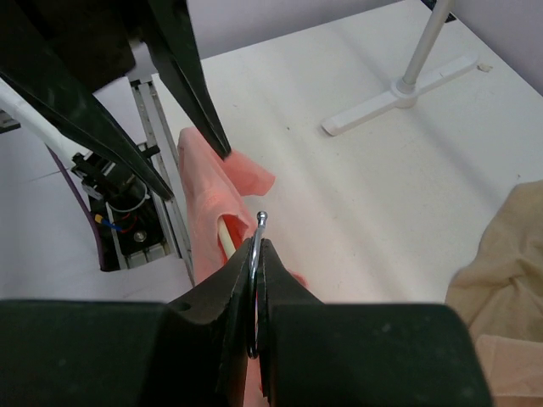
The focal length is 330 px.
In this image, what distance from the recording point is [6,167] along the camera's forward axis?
0.605 m

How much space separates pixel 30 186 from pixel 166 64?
55.8 cm

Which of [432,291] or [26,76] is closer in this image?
[26,76]

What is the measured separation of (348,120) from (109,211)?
1.451 feet

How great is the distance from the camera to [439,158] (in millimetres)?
588

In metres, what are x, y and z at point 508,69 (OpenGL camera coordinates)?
(0.493, 0.291, -0.684)

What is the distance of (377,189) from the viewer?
1.850 ft

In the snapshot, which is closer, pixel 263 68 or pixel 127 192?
pixel 127 192

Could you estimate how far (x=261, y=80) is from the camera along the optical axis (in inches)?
27.04

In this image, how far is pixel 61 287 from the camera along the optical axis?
50.2 centimetres

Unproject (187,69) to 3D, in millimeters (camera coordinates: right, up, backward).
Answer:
(-42, 70, -165)

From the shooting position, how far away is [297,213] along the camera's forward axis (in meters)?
0.548

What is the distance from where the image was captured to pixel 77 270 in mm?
513

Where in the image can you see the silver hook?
(256, 233)

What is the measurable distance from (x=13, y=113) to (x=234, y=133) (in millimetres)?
336

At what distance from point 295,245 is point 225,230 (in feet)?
1.080

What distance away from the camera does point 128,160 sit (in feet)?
0.544

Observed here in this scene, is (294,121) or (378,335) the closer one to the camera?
(378,335)
